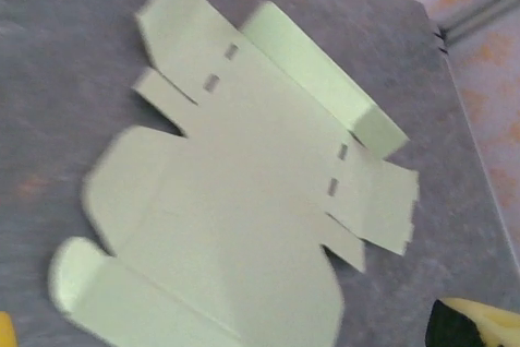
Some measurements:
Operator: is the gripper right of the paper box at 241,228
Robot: no
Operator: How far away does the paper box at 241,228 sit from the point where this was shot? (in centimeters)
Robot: 31.6 centimetres.
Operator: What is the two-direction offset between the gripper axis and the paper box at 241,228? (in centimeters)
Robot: 1.6 centimetres to the right, then 10.8 centimetres down.
